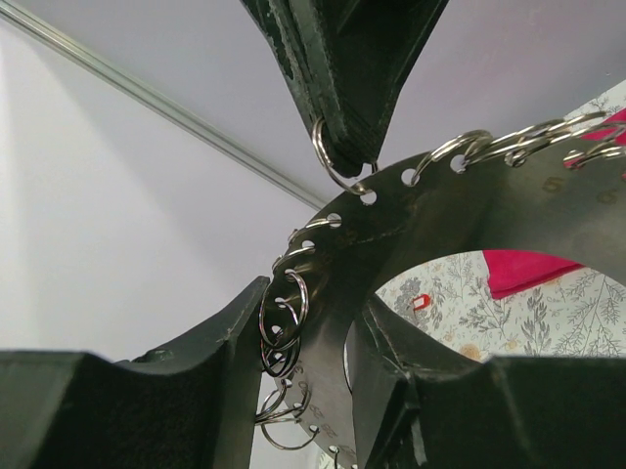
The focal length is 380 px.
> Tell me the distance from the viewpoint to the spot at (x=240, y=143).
Roughly 90.5 centimetres.
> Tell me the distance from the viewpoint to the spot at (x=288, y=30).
Roughly 9.8 centimetres.
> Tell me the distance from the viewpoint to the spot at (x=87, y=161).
Roughly 72.1 centimetres.
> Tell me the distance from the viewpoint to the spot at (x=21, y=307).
Roughly 58.2 centimetres.
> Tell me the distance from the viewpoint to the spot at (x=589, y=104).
Roughly 58.8 centimetres.
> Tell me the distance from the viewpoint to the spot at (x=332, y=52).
Roughly 9.2 centimetres.
